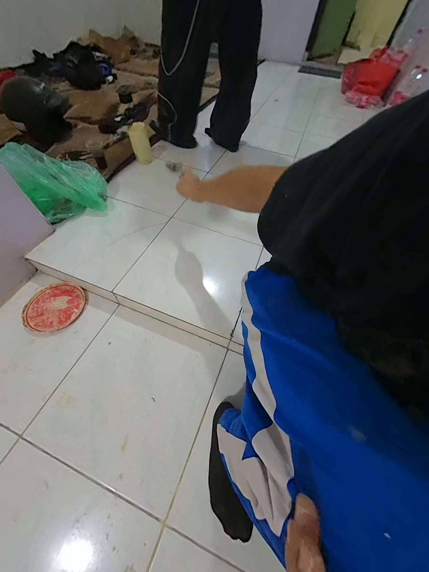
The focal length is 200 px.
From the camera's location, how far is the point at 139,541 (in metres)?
0.42

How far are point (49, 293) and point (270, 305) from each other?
79.8 centimetres

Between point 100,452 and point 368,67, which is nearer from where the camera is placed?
point 100,452

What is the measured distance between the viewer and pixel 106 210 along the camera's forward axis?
848mm

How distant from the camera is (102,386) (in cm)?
56.4

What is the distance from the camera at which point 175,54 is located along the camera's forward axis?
985mm

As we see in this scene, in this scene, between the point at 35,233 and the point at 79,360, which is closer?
the point at 79,360

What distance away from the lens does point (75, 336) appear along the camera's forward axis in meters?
0.64

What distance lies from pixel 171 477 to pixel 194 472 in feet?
0.19

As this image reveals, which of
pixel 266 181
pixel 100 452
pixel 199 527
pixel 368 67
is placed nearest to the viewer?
pixel 266 181

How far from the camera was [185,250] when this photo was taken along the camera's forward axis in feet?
2.41

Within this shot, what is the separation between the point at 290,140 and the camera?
1588 mm

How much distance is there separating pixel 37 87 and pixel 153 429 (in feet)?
6.16

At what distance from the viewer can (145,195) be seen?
1.01 meters

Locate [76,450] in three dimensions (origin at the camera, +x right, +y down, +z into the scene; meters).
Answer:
(-0.347, 0.414, 0.493)

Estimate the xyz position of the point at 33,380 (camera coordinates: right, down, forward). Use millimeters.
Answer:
(-529, 277, 573)

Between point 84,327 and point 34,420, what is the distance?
0.852 feet

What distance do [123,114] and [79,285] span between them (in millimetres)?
1572

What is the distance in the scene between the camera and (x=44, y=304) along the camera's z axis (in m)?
0.68

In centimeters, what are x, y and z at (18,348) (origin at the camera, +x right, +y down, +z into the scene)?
(-60.5, 19.3, 60.5)

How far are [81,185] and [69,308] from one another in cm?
49.2

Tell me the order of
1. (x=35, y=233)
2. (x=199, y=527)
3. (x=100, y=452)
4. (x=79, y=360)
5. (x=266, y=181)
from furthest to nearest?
(x=35, y=233)
(x=79, y=360)
(x=100, y=452)
(x=199, y=527)
(x=266, y=181)

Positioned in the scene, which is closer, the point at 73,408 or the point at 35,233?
the point at 73,408
